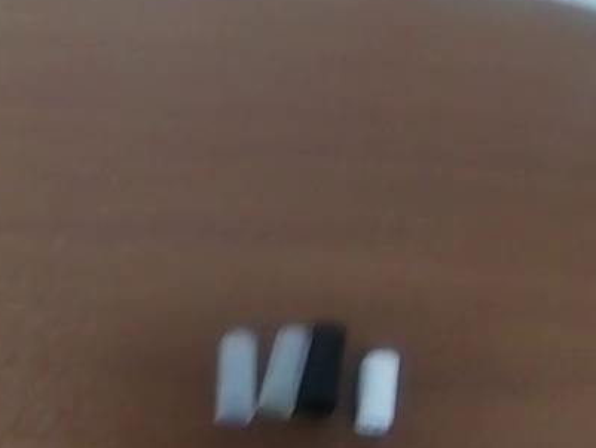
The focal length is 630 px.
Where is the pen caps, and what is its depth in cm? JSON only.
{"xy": [321, 369], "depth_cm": 25.9}
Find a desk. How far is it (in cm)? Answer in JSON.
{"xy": [115, 162], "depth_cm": 32.9}
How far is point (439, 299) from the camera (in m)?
0.297
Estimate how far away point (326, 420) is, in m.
0.258
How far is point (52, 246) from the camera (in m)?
0.296
